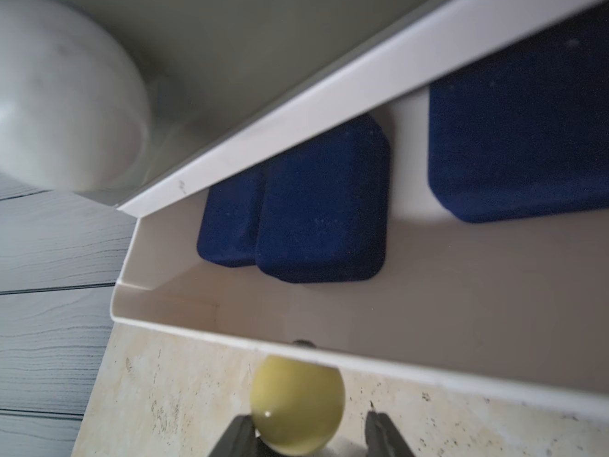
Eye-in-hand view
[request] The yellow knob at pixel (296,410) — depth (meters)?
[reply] The distance between the camera and the yellow knob at pixel (296,410) comes out to 0.079 m.
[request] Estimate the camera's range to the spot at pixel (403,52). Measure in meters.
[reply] From the viewpoint of this photo, the spot at pixel (403,52) is 0.053 m away.
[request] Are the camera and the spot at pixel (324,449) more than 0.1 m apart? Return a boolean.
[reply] True
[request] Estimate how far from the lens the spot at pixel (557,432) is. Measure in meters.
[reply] From the viewpoint of this photo, the spot at pixel (557,432) is 0.123 m away.
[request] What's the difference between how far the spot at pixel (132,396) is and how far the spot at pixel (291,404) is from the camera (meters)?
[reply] Depth-wise, the spot at pixel (132,396) exceeds the spot at pixel (291,404) by 0.322 m.
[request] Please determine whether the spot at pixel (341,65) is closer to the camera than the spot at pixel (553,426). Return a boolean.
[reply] True
